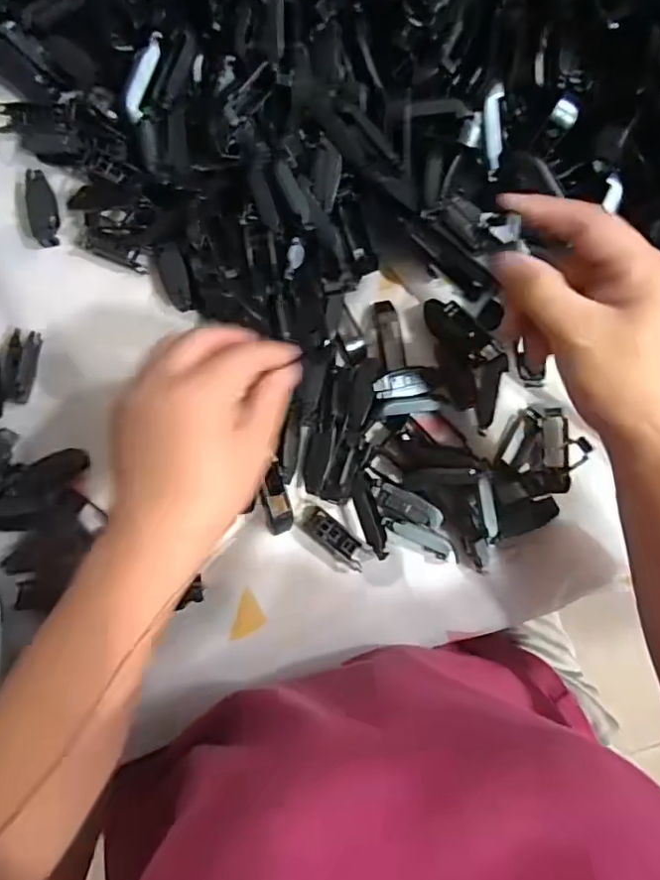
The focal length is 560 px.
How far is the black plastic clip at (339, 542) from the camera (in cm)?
36.9
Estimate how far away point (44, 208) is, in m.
0.377
